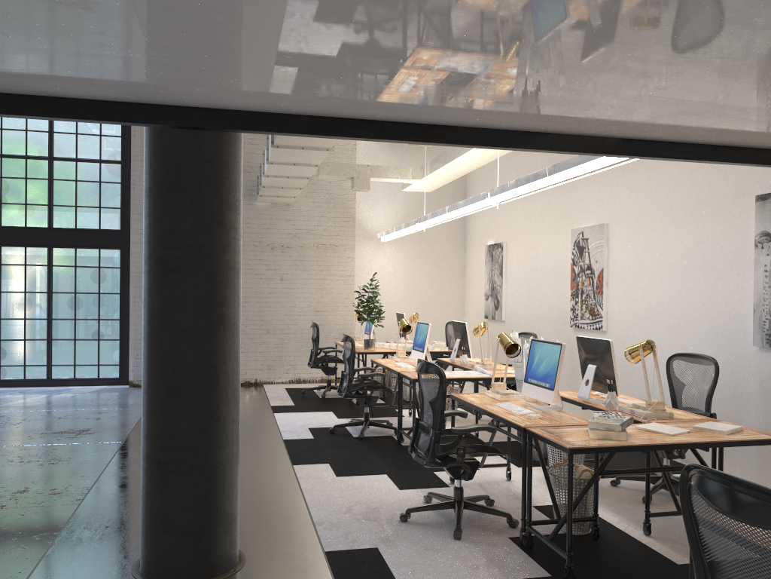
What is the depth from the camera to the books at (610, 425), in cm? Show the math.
Edge pixels: (587, 422), (632, 422)
Actual span across the view ≈ 25.9 cm
Span in pixels = 632 − 587 = 45 px
Focal length ≈ 670 px
Depth = focal length × actual span / span in pixels = 670 × 25.9 / 45 = 385.6 cm
